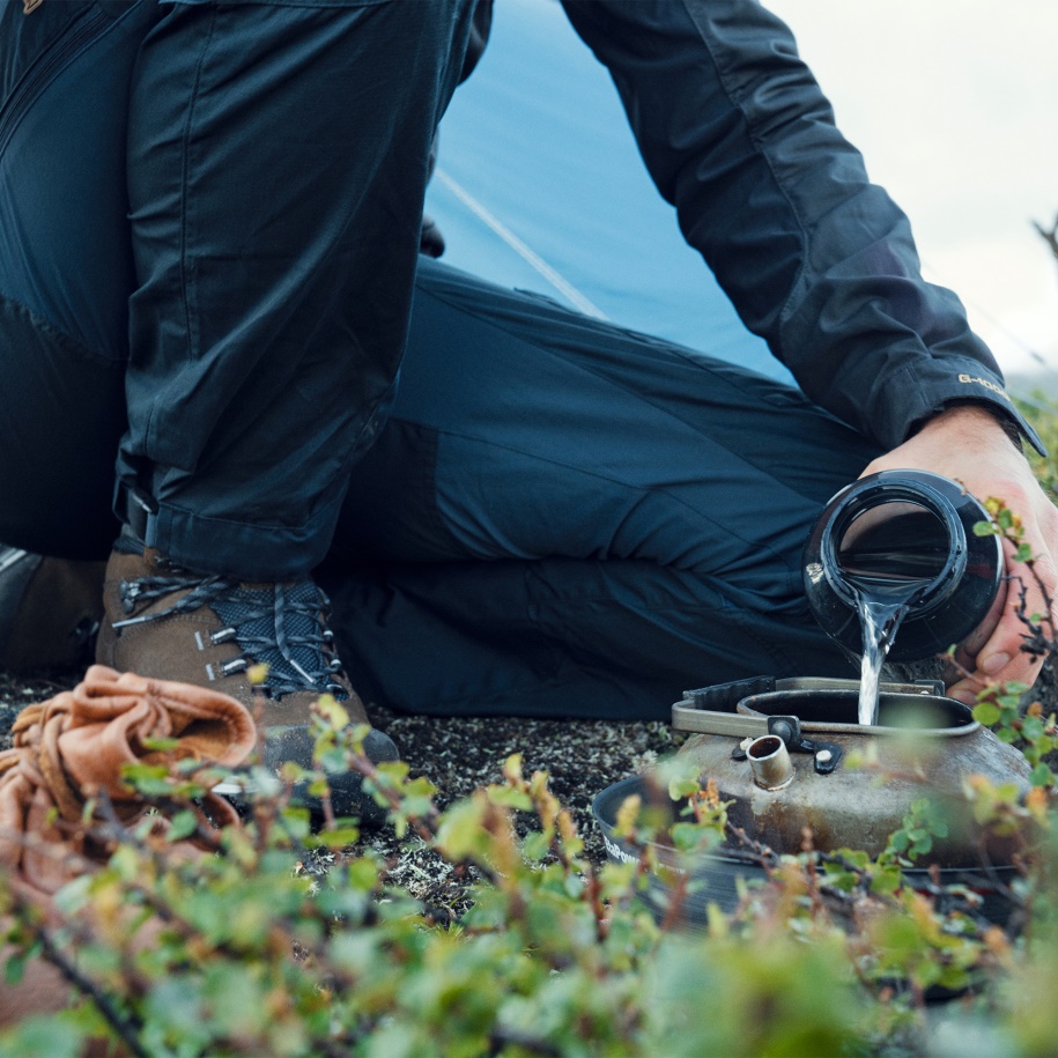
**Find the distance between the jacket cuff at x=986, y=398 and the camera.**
That's 91.7 cm.

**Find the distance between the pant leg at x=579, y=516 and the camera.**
That's 103.6 cm.

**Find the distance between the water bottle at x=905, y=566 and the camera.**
That's 84.0 cm.

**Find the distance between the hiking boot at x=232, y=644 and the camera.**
That's 91.5 cm.

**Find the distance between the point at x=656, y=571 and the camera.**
That's 103.7 cm.

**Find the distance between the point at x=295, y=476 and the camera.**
That's 91.7 cm.

